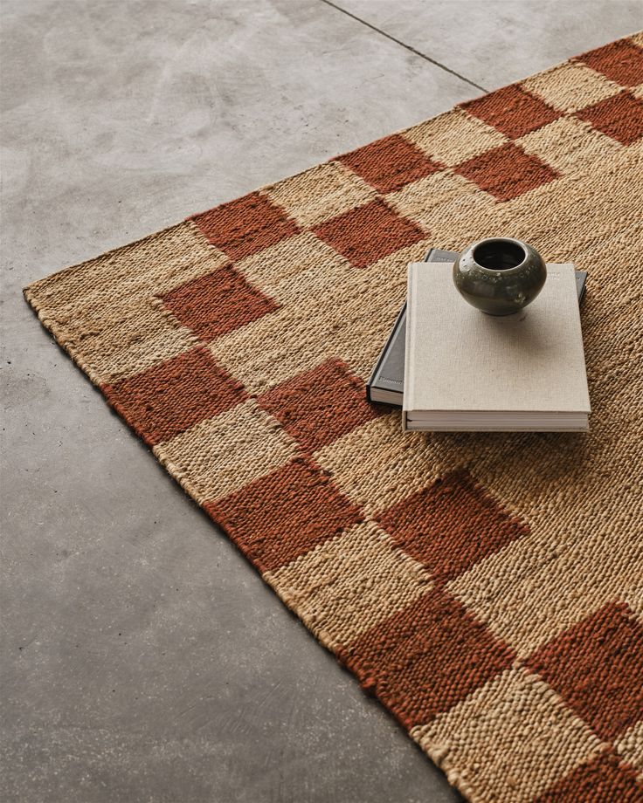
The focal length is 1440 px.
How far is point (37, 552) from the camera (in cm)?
163.3
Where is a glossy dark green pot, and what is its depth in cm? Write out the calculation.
Position in the image: (500, 275)
Edge pixels: (453, 276), (546, 274)
Apparent size = √((546 - 453)² + (276 - 274)²) = 93 px
Real size ≈ 10.7 cm
Depth = focal length × real size / apparent size = 1440 × 10.7 / 93 = 165.7 cm
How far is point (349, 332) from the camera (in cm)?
184.9
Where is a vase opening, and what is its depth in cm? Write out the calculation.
Position in the image: (499, 255)
Edge pixels: (473, 255), (526, 255)
Apparent size = 526 - 473 = 53 px
Real size ≈ 6.1 cm
Depth = focal length × real size / apparent size = 1440 × 6.1 / 53 = 165.7 cm
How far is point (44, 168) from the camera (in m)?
2.20
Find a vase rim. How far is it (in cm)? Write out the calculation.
Position in the image: (501, 270)
Edge pixels: (470, 254), (530, 255)
Apparent size = √((530 - 470)² + (255 - 254)²) = 60 px
Real size ≈ 7.0 cm
Depth = focal length × real size / apparent size = 1440 × 7.0 / 60 = 168.0 cm
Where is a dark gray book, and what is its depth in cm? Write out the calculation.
Position in the image: (396, 346)
Edge pixels: (366, 384), (584, 271)
Apparent size = √((584 - 366)² + (384 - 271)²) = 246 px
Real size ≈ 29.4 cm
Depth = focal length × real size / apparent size = 1440 × 29.4 / 246 = 172.1 cm
